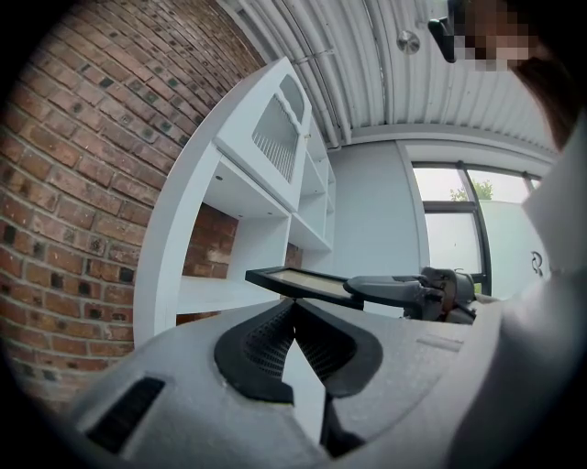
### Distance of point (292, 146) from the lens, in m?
0.422 m

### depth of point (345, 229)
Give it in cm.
130.9 cm

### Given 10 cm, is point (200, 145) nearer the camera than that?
no

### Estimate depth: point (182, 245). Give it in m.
0.155 m

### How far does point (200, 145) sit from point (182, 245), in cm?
19.4 cm

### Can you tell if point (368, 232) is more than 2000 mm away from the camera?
no

